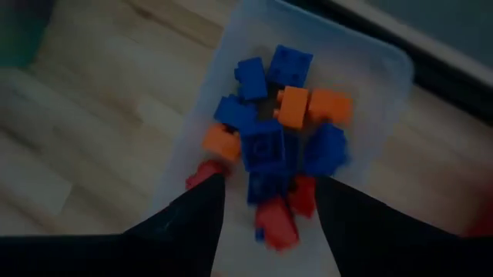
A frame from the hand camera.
The small blue block located at (291,61) or the small red block located at (302,196): which one is nearer the fingertips? The small red block.
how far do the fingers have to go forward to get to the bigger blue block located at (260,135) About 8.0 centimetres.
